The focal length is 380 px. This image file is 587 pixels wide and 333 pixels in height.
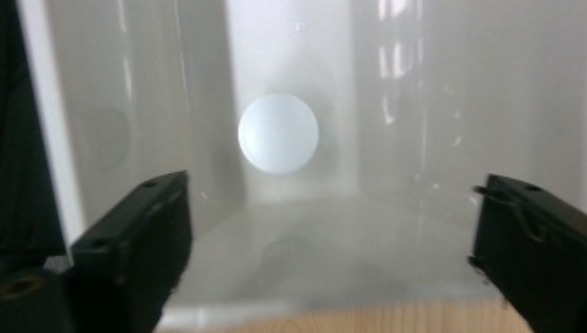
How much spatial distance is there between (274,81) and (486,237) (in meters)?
0.176

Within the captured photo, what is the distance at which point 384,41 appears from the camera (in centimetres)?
24.3

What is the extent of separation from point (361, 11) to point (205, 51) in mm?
100

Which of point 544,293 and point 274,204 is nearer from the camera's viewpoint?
point 544,293

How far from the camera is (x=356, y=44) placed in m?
0.243

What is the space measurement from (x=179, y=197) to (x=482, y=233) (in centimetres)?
7.7

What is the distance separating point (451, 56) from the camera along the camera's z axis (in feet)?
0.793

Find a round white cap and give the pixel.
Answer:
(277, 132)

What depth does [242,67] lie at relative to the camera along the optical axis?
0.794 feet

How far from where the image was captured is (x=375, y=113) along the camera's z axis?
25.1 cm

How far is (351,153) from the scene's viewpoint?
10.09 inches

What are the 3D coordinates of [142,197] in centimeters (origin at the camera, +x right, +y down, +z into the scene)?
(-3.3, 0.7, 8.4)

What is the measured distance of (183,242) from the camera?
94 millimetres

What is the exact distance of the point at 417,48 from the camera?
244 millimetres

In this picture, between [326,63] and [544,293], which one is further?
[326,63]

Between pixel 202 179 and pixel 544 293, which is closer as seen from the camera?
pixel 544 293

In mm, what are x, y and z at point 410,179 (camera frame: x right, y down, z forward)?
(80, 9, 259)

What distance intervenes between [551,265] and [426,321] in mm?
227
